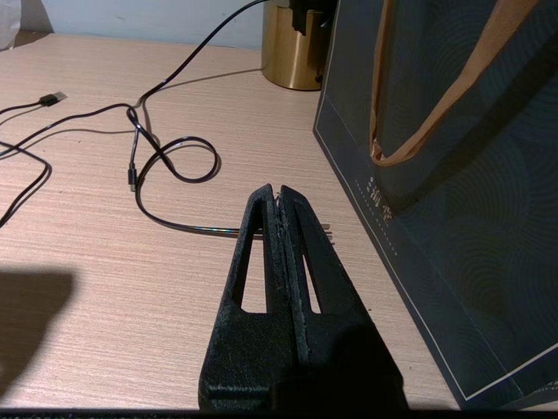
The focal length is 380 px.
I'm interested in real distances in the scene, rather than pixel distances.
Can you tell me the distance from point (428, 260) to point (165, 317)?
0.196 meters

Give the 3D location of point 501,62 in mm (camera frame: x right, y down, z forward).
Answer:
(109, -72, 194)

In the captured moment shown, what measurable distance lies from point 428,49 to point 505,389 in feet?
0.679

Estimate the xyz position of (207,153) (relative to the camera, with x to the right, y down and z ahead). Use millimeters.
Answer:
(-79, -61, 407)

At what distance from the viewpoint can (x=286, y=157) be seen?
0.415 metres

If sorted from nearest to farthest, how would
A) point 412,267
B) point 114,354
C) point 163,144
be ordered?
point 114,354, point 412,267, point 163,144

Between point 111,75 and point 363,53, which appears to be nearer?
point 363,53

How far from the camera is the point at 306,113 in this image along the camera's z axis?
47.5cm

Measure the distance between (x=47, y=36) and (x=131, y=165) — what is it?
0.366 m

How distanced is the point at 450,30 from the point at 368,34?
9.1cm

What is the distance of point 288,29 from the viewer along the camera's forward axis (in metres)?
0.467

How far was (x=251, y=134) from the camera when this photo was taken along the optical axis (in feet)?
1.432

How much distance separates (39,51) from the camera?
0.523 metres

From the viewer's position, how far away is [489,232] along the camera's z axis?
22.1 cm

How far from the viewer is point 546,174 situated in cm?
18.3

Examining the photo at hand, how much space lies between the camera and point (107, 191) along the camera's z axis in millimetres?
353

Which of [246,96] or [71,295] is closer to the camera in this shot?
[71,295]

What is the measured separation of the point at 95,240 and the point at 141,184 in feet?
0.251

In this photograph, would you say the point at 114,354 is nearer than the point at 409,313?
Yes

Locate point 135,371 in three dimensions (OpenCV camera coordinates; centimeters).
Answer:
(-9.8, 11.1, 24.6)

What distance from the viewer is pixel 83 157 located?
1.255 ft

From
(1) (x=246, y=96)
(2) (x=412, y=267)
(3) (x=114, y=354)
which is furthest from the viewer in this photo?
(1) (x=246, y=96)
